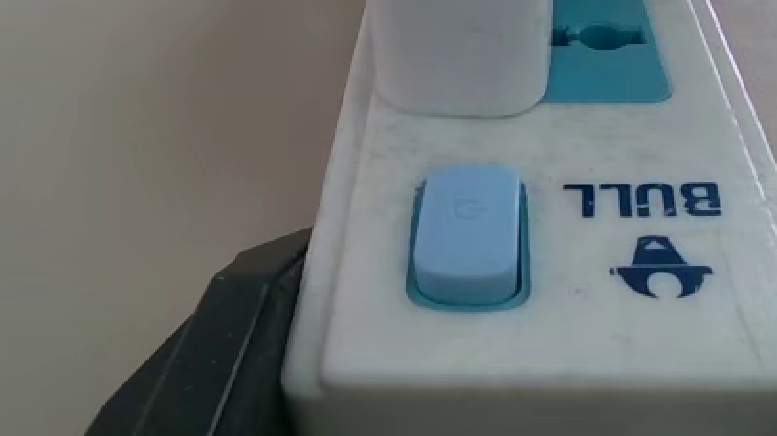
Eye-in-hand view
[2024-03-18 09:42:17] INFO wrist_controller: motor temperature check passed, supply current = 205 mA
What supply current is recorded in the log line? 205 mA
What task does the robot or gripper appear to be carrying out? Operating a power strip switch
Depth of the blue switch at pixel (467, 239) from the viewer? It's about 0.080 metres away.
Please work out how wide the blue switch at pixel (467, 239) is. Something like 0.012 metres.
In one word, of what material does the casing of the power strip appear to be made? Plastic
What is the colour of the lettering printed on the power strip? Dark blue
